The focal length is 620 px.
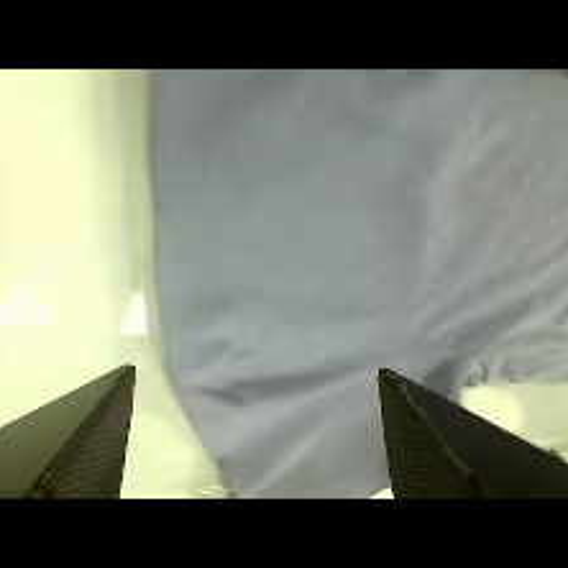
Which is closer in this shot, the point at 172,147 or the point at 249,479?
the point at 172,147

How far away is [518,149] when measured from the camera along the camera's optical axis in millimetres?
303

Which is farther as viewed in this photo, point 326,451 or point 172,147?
point 326,451

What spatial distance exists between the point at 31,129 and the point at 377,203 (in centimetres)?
15.0

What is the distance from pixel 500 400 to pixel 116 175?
33.2 cm

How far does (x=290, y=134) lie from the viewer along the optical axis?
0.766 ft

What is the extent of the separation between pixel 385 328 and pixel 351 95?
0.445 ft

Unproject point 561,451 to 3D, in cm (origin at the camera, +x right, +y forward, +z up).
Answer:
(24.5, 54.9, -14.8)

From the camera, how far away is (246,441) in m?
0.32

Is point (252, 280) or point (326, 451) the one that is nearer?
point (252, 280)

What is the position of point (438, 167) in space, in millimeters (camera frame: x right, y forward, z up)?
(70, 283, 53)

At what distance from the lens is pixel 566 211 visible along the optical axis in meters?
0.35

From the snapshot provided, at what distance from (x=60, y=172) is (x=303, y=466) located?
22.9 centimetres

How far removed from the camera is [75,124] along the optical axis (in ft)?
0.62

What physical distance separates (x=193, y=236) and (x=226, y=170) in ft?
0.09

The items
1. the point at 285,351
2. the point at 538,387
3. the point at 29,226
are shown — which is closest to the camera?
the point at 29,226

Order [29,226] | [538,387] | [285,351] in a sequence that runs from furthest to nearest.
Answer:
1. [538,387]
2. [285,351]
3. [29,226]

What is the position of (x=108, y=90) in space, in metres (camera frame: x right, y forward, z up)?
(-0.054, 0.189, 0.060)

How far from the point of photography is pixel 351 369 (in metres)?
0.33

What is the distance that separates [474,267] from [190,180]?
0.18m

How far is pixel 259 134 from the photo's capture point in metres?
0.23

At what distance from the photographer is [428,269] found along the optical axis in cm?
32.0

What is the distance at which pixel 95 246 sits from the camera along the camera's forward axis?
21.7 centimetres
